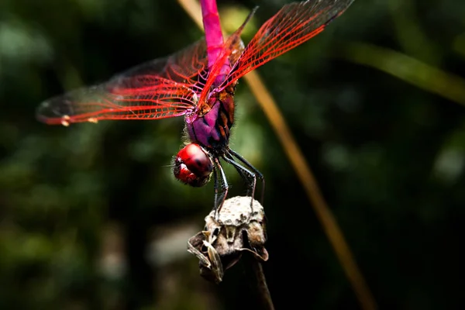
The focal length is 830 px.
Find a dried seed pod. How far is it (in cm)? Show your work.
Pixel: (229, 237)
Endpoints: (200, 273), (261, 205)
Apparent size = √((261 − 200)² + (273 − 205)²) = 91 px
Real size ≈ 1.0 cm
Depth = focal length × real size / apparent size = 830 × 1.0 / 91 = 9.1 cm
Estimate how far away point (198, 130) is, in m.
0.100
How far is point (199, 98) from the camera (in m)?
0.099
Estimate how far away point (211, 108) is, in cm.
9.9
